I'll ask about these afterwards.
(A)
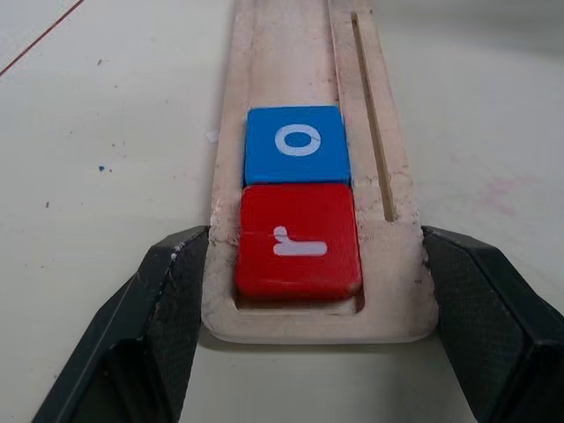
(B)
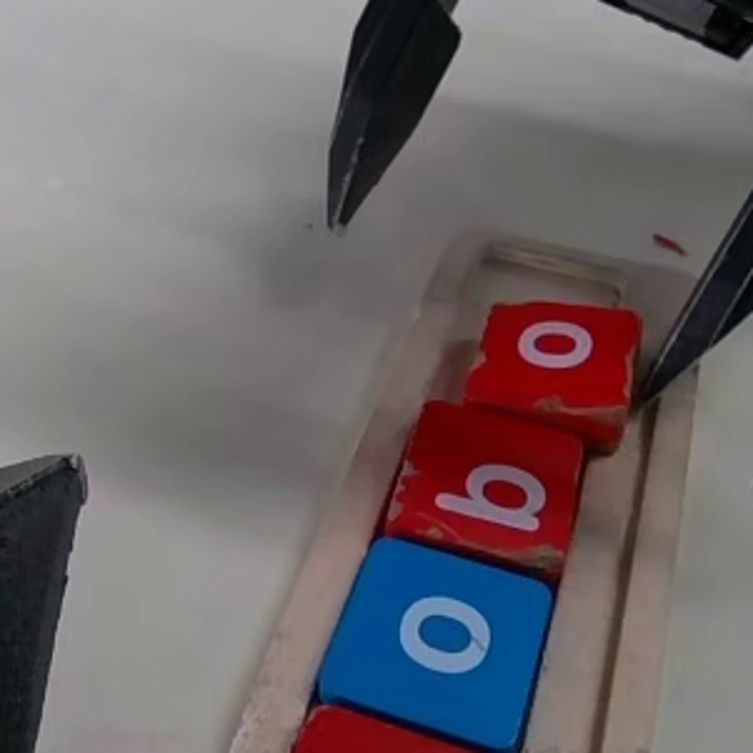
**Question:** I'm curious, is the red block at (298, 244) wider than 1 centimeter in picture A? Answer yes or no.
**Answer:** Yes.

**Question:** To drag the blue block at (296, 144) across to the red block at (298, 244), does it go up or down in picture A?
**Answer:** Down.

